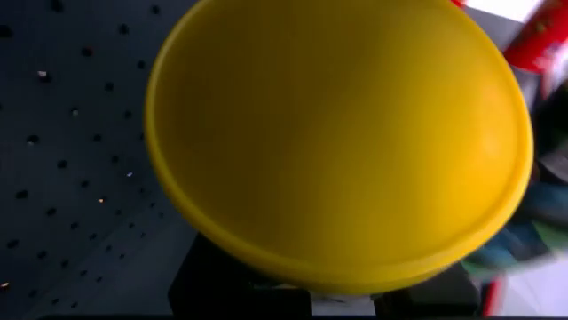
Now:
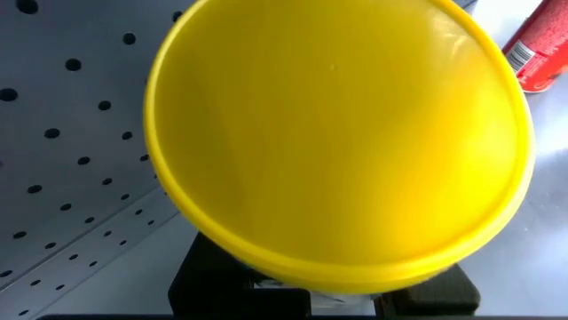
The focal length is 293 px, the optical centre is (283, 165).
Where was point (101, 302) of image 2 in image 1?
[173, 250]
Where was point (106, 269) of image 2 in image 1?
[168, 228]
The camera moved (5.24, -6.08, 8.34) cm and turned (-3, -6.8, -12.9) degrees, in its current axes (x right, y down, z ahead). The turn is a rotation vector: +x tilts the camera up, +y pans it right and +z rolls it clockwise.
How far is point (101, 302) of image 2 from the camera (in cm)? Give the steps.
In image 1: (173, 250)
Lens distortion: small
Without the rotation = (173, 250) rotated by (3, 6.8, 12.9) degrees = (198, 209)
Disparity in x = 198 - 101 = 97 px
Pixels from centre = 198 - 283 = -85 px
Depth = (focal length * move right - pixels from centre * move ahead) / disparity = (293 * 5.24 - (-85) * 8.34) / 97 = (1535.32 - (-708.9)) / 97 = 2244.22 / 97 = 23.1 cm
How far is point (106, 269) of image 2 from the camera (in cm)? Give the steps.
In image 1: (168, 228)
Lens distortion: small
Without the rotation = (168, 228) rotated by (3, 6.8, 12.9) degrees = (198, 188)
Disparity in x = 198 - 106 = 92 px
Pixels from centre = 198 - 283 = -85 px
Depth = (focal length * move right - pixels from centre * move ahead) / disparity = (293 * 5.24 - (-85) * 8.34) / 92 = (1535.32 - (-708.9)) / 92 = 2244.22 / 92 = 24.4 cm
